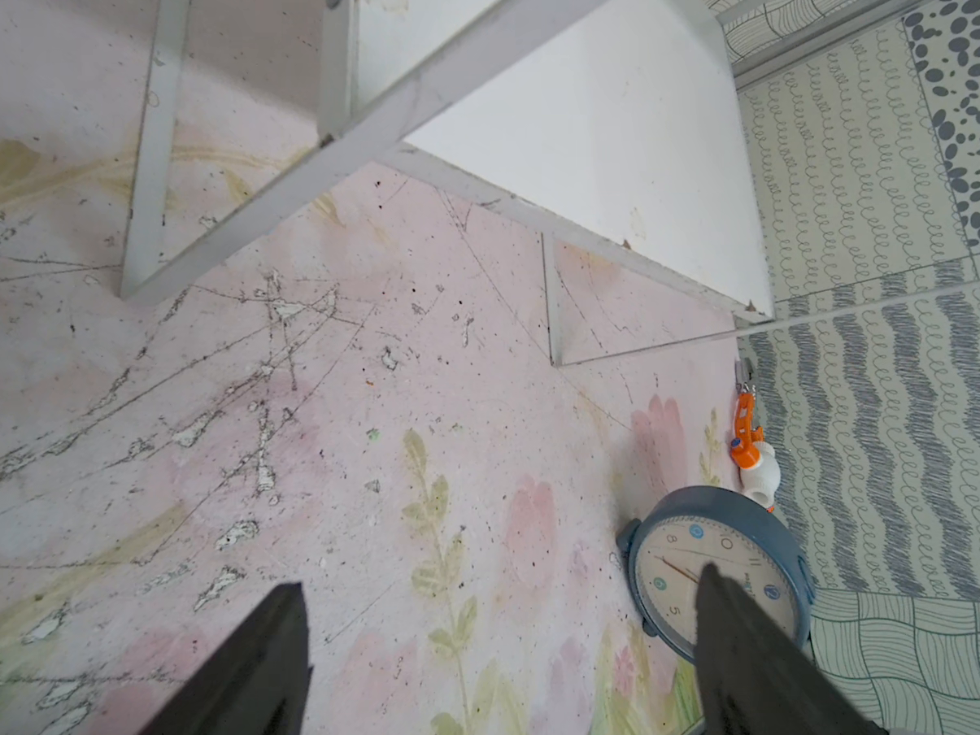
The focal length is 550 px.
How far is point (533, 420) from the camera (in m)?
0.394
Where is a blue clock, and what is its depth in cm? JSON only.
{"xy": [703, 528], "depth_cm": 39.6}
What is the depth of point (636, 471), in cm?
48.2
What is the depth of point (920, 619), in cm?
63.3
